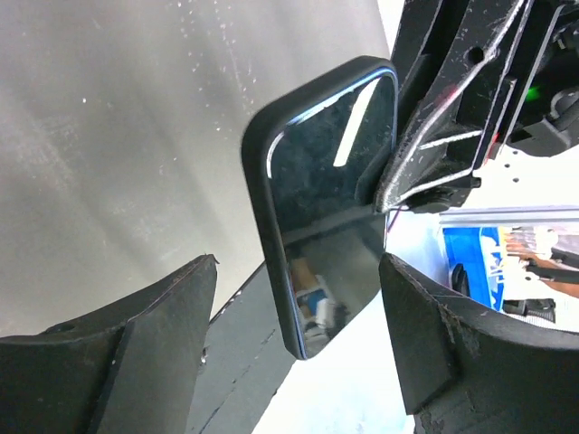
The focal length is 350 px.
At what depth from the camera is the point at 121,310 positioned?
87 millimetres

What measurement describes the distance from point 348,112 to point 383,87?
0.021 metres

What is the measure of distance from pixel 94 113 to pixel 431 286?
9.14 inches

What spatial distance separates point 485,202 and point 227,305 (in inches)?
25.99

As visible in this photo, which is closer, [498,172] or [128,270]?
[128,270]

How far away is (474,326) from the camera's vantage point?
7.4 cm

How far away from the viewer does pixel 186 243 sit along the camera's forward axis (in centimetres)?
28.6

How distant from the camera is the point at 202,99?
30.3 cm

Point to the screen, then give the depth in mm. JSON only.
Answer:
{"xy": [327, 207], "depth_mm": 136}

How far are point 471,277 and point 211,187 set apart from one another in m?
0.769

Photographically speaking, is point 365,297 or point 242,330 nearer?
point 365,297

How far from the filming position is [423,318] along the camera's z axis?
96 millimetres

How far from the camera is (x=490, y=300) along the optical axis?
2.848 feet

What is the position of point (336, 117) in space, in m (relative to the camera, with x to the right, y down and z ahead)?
(0.014, -0.033, 0.118)

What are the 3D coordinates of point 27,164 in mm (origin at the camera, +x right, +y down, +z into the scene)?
(-153, -31, 201)

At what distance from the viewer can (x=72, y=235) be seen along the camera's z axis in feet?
0.718

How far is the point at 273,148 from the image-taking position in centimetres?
10.2

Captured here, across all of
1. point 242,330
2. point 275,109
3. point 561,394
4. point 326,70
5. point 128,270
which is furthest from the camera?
point 326,70
